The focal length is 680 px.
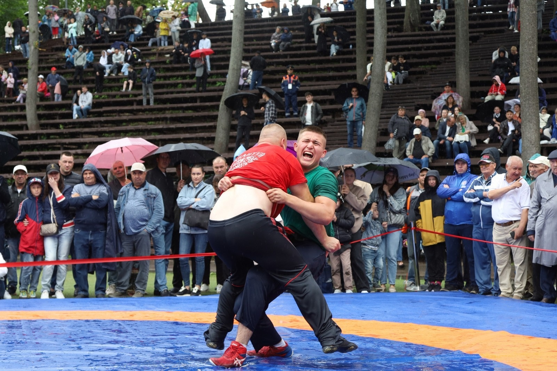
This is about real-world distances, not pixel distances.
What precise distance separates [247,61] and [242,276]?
76.6 ft

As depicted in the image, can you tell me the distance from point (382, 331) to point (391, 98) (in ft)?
55.9

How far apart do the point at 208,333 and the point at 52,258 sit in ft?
19.9

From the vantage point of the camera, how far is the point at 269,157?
467cm

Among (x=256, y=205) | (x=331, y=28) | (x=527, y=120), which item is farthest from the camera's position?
(x=331, y=28)

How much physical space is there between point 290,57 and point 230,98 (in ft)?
29.6

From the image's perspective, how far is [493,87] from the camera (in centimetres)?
1919

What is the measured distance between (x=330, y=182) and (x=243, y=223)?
32.0 inches

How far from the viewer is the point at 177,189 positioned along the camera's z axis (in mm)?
11391

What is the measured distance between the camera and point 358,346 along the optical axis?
5402 millimetres

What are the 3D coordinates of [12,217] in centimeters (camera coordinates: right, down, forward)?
(-426, 51, 1089)

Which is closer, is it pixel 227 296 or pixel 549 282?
pixel 227 296

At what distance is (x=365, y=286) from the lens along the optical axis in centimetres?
1065

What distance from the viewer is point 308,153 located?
16.5ft

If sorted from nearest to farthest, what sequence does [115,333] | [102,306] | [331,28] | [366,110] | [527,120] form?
[115,333], [102,306], [527,120], [366,110], [331,28]

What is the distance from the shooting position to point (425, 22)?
29.2m

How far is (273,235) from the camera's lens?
449cm

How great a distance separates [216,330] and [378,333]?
1889 mm

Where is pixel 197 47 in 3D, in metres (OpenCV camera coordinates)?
(-3.20, -5.47, 26.95)

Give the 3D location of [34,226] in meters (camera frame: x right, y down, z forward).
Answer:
(-3.63, 0.61, 10.15)

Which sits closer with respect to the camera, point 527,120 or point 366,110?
point 527,120

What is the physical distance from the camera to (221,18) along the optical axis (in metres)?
35.6
